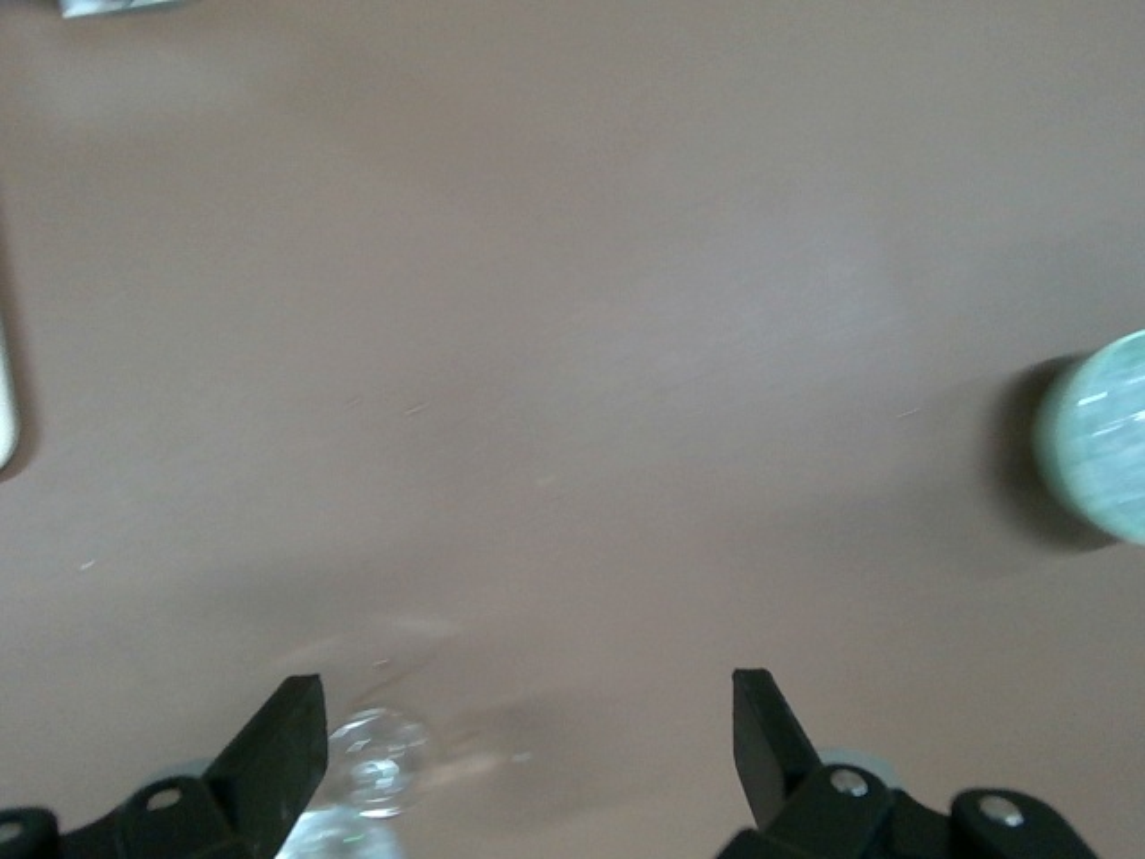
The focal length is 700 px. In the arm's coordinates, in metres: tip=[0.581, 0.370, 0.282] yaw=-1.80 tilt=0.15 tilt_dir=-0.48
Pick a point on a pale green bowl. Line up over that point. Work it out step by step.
Pale green bowl: at (1092, 419)
Spot straight below the gripper: (539, 537)
Gap right in the image ≈ 0.349 m
Gap up in the image ≈ 0.071 m
Image right, in the arm's axes = (cos(yaw), sin(yaw)) = (cos(-1.80), sin(-1.80)) = (-0.227, -0.974)
Image up, in the arm's axes = (-sin(yaw), cos(yaw)) = (0.974, -0.227)
Move = gap right × image right + gap up × image up = 0.349 × (-0.227, -0.974) + 0.071 × (0.974, -0.227) = (-0.010, -0.356) m
Target = tip + move = (0.581, 0.370) + (-0.010, -0.356) = (0.571, 0.014) m
Distance to move = √((-0.010)² + (-0.356)²) = 0.356 m
Lined up already (within 0.02 m)? 0.356 ≥ 0.02, so no
